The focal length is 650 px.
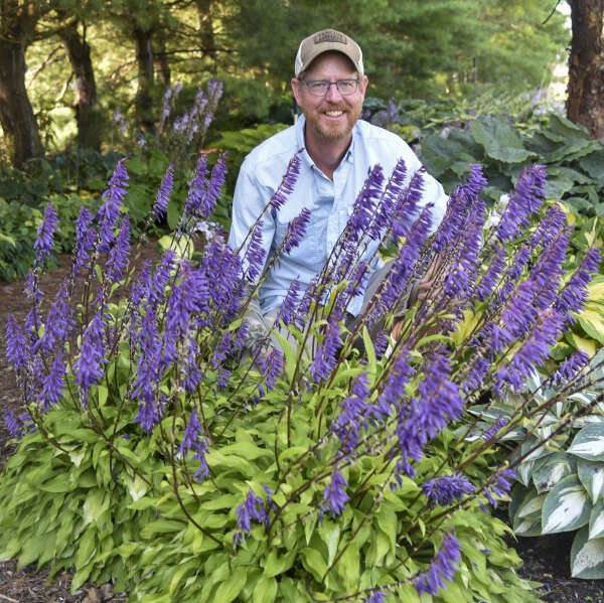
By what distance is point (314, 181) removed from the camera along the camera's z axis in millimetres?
3695

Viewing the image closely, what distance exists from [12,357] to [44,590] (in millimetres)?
949

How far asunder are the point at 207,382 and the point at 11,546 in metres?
1.06

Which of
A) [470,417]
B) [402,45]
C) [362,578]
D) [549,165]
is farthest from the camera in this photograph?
[402,45]

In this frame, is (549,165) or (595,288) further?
(549,165)

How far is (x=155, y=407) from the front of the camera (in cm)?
213

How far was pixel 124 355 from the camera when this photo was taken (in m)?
2.92

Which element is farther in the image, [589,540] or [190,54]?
[190,54]

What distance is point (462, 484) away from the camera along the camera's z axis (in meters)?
1.95

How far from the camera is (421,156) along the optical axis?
649cm

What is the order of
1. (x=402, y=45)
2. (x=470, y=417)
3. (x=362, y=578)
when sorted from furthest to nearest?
(x=402, y=45), (x=470, y=417), (x=362, y=578)

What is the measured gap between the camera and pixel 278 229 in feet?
12.1

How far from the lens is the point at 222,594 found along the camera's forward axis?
206cm

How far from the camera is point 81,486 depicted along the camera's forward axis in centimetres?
266

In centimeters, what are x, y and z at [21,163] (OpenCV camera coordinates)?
(-380, -187, 886)

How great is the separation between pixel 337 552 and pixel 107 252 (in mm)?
1452

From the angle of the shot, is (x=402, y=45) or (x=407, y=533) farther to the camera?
(x=402, y=45)

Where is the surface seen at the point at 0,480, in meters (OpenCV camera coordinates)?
(-1.36, 0.81, 2.94)

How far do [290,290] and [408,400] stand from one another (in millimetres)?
936

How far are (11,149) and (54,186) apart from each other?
1471 mm

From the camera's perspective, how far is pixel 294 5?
343 inches

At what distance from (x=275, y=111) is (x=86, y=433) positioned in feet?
31.5

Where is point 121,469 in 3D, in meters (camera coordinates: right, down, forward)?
(-0.71, 0.66, 2.58)
